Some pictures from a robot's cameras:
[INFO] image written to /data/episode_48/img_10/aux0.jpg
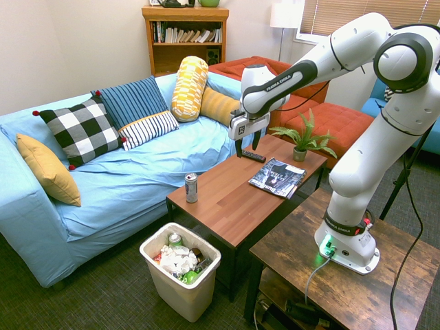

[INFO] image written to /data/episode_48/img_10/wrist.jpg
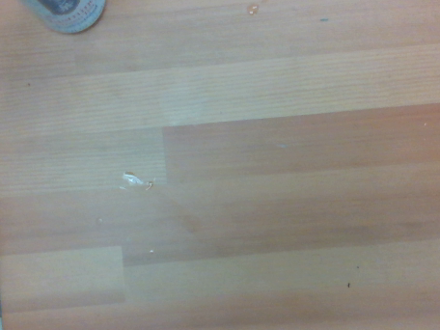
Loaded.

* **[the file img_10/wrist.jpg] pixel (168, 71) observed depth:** 447 mm
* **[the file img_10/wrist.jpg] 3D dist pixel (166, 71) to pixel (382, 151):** 175 mm
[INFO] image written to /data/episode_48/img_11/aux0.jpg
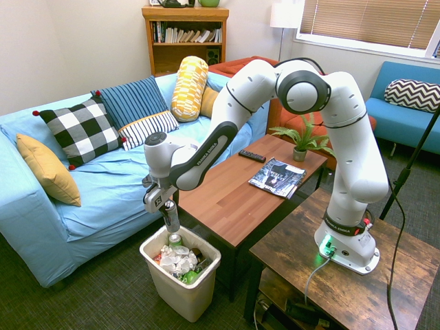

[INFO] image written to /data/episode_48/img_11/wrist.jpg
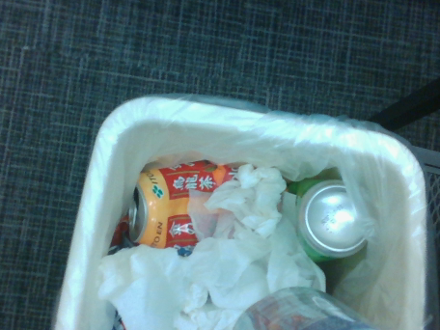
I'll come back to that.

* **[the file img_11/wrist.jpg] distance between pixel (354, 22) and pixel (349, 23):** 7 mm
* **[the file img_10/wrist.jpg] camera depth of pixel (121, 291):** 442 mm
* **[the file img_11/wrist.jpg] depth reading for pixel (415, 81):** 803 mm
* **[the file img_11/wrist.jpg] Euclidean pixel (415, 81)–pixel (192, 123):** 461 mm
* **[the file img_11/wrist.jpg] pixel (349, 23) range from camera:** 803 mm
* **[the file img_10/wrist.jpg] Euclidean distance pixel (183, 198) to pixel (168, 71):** 97 mm
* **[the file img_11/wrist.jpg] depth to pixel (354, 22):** 804 mm
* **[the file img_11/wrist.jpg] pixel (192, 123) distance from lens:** 450 mm
